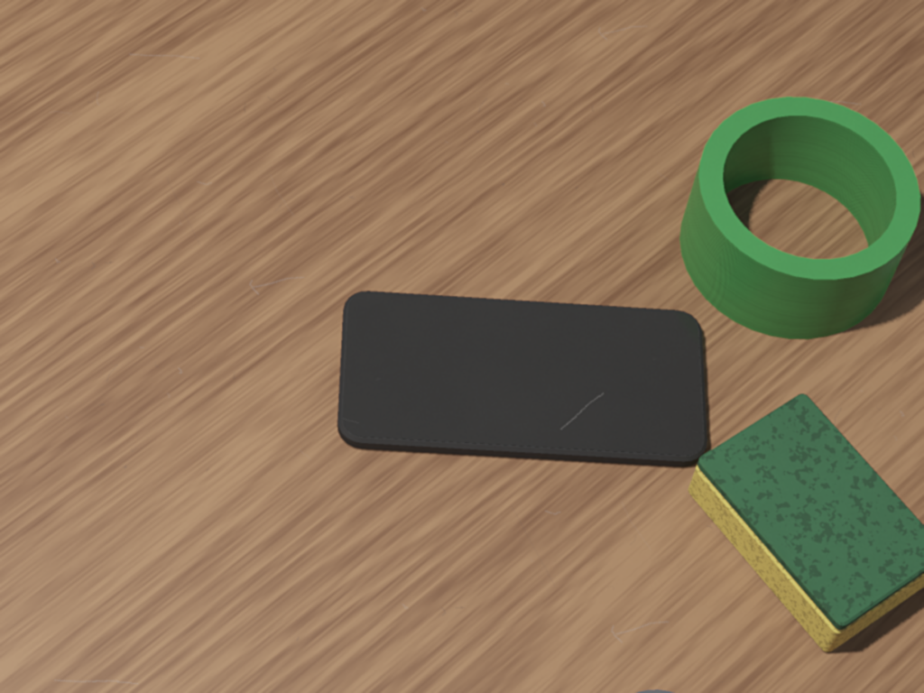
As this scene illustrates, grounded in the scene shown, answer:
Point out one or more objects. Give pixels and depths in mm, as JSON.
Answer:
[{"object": "sponge", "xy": [813, 521], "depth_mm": 905}]

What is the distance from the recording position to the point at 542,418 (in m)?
0.94

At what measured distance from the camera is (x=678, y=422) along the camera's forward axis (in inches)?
37.30

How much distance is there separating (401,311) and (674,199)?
0.469 feet

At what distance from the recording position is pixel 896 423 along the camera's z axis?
0.97 meters

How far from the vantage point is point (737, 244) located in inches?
37.38

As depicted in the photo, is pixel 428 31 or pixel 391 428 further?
pixel 428 31

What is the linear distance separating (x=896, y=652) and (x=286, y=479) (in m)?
0.26

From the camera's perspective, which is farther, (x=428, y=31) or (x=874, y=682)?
(x=428, y=31)

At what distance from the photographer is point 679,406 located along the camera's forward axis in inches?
37.47

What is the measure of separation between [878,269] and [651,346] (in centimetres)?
10.1

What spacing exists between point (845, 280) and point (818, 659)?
16.0 cm

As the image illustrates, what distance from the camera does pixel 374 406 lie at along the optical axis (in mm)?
938

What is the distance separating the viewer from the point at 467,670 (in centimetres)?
88.9

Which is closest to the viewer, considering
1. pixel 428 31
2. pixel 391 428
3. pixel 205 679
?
pixel 205 679

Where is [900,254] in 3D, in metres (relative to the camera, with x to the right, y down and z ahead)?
(0.187, -0.039, 0.962)

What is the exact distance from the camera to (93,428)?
3.051 feet

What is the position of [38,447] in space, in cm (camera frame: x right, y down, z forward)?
(-17.4, 4.1, 92.3)
